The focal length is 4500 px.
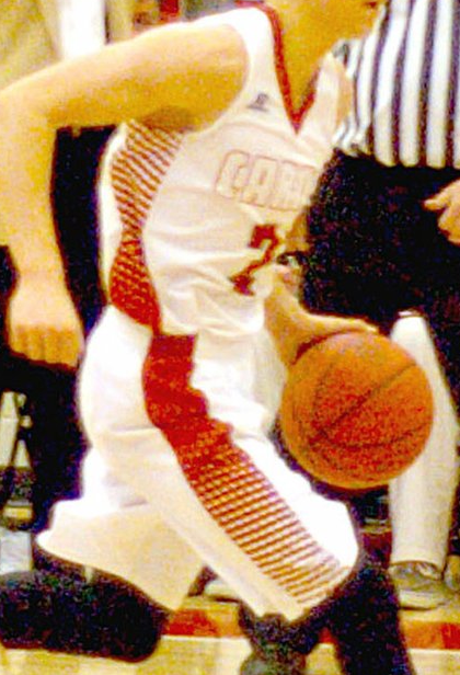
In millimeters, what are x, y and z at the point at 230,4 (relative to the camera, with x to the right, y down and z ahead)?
(2, -967, 13098)

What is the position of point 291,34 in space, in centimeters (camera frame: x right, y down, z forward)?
(9, -46, 685)

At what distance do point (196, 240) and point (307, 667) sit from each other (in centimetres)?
367

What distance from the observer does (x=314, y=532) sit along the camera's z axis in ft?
21.9

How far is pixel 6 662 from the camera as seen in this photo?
10276 millimetres

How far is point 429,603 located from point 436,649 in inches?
33.3

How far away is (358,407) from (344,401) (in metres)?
0.03

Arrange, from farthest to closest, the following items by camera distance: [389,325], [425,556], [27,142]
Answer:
[425,556], [389,325], [27,142]

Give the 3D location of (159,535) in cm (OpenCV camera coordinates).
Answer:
(-11, 31, 695)

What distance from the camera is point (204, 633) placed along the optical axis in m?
11.1

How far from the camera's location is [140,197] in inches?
269

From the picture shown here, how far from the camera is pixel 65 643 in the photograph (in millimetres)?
7100

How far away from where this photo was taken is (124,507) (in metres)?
6.96

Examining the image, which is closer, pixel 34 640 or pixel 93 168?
pixel 34 640

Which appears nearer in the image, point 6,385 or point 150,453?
point 150,453

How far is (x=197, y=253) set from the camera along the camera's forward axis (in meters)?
6.86

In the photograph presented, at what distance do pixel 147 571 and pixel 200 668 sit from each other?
10.9 feet

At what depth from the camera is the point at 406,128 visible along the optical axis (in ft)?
32.3

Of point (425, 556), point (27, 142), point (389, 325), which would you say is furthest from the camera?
point (425, 556)

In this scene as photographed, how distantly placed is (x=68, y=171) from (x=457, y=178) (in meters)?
1.09

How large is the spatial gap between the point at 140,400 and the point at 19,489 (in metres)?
7.47

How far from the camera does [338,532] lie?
6.74 meters

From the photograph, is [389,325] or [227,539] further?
[389,325]
